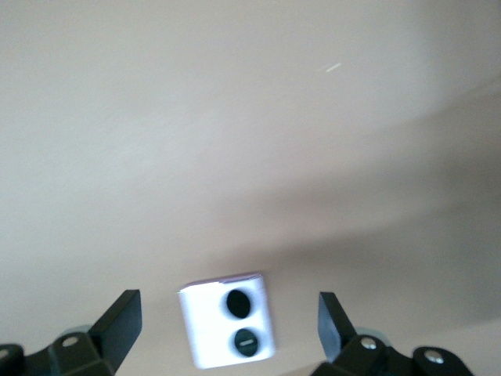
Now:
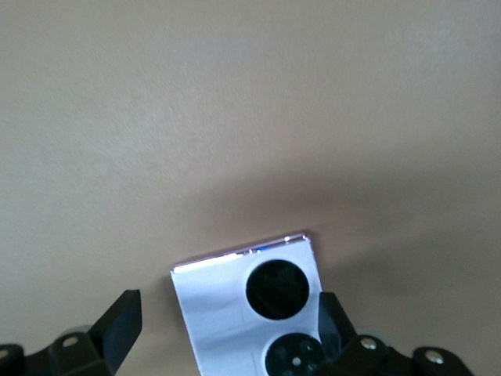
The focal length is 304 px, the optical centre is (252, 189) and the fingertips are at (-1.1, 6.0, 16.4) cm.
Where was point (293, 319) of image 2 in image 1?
[245, 320]
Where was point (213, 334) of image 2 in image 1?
[203, 329]
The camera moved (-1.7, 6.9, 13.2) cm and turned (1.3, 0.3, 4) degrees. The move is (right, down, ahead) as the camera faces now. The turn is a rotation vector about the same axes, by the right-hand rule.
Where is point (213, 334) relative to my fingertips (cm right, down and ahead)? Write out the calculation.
Same point in image 1: (203, 329)
Lens distortion: small
Without the rotation = (203, 329) rotated by (-1.3, -0.3, -4) degrees = (211, 341)
Shift in y = 341 − 334 = 7 px, too small to triangulate
Depth by eye ≈ 16.0 cm
Right of the camera = (x − centre x) × depth / focal length = (213 − 252) × 16.0 / 304 = -2.1 cm
Down from the camera = (y − centre y) × depth / focal length = (334 − 189) × 16.0 / 304 = 7.6 cm
Offset = (right, down, depth) − fingertips = (-2.1, 7.6, 16.0) − (-1.1, 6.0, 16.4) = (-1.0, 1.6, -0.4) cm
Between the fingers? maybe
